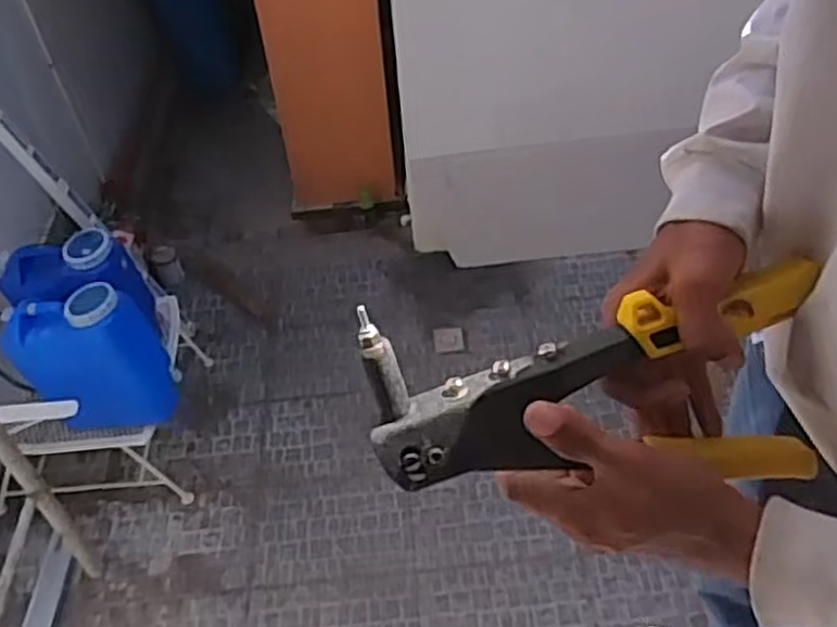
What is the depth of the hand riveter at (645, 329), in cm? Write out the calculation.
Edge pixels: (357, 309), (811, 294)
Physical size ≈ 23.9 cm
Apparent size = √((811 - 357)² + (309 - 294)²) = 454 px
Focal length ≈ 780 px
Depth = focal length × physical size / apparent size = 780 × 23.9 / 454 = 41.1 cm
